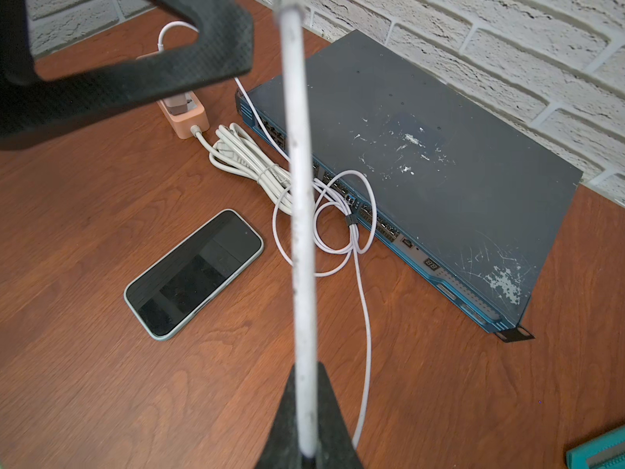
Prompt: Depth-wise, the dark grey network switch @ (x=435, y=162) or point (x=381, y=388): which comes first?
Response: point (x=381, y=388)

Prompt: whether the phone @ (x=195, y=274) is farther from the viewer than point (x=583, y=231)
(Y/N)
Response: N

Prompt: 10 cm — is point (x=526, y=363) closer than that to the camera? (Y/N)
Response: N

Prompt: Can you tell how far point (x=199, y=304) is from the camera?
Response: approx. 28.5 cm

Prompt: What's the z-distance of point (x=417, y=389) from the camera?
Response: approx. 28.6 cm

